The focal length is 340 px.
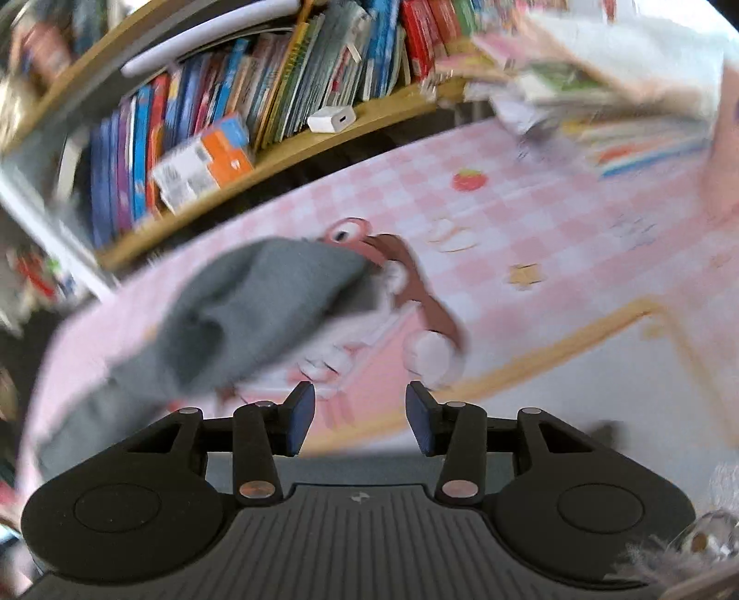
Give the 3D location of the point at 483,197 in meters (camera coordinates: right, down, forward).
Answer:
(0.121, -0.107, 0.307)

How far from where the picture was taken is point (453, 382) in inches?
8.52

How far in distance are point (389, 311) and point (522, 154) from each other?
0.244m

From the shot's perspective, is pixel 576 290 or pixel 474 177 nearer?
pixel 576 290

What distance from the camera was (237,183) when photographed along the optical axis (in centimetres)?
43.7

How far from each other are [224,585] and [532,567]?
1.73 inches

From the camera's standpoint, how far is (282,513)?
50mm

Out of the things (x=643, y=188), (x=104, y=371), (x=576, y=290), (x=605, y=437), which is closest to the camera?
(x=605, y=437)

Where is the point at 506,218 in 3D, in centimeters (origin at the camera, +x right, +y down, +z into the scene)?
(13.2, -8.1, 28.3)

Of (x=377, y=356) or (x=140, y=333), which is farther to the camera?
(x=140, y=333)

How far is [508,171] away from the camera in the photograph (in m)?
0.320

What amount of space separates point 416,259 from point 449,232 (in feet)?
0.132

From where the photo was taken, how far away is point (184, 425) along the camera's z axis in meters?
0.077

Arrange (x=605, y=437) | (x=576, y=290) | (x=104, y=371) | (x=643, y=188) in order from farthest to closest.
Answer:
(x=104, y=371) → (x=643, y=188) → (x=576, y=290) → (x=605, y=437)

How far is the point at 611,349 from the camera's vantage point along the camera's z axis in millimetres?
185

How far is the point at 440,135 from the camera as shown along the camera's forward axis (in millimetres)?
402

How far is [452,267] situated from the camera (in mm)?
272

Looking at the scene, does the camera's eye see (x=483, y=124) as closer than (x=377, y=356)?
No

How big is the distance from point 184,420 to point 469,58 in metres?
0.497

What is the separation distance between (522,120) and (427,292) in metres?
0.214

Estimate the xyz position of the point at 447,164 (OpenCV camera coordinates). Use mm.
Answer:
(100, -163, 357)

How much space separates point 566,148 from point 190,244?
1.675ft

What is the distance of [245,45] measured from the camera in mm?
341
